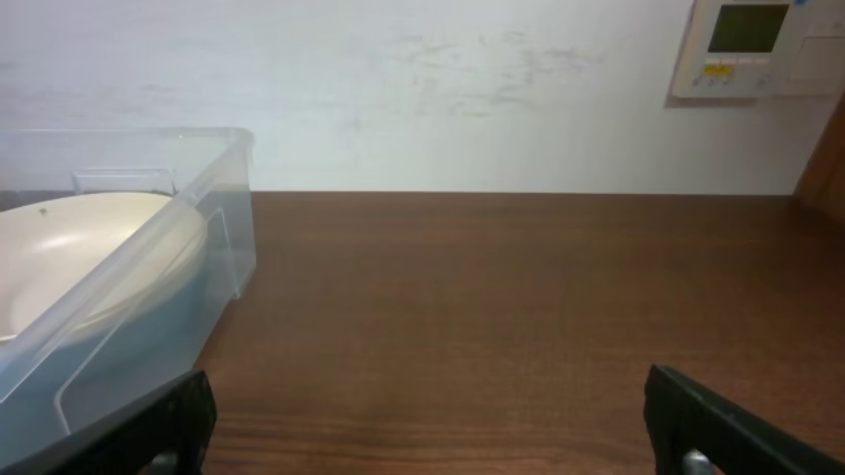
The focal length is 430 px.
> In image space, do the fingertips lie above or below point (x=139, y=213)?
Below
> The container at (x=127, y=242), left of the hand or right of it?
Left
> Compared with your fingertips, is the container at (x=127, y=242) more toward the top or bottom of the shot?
Top
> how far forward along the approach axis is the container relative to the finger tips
13.1 centimetres
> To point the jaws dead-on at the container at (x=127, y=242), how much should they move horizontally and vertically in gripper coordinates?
Left: 15.5 centimetres, down: 2.5 centimetres
